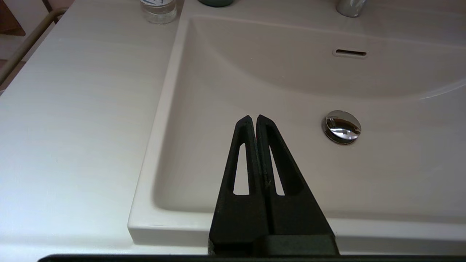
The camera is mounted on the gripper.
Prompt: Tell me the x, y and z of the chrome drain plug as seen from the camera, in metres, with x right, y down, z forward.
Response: (0.201, -0.021, 0.440)

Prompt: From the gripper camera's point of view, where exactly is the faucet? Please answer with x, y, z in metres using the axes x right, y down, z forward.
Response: (0.221, -0.225, 0.429)

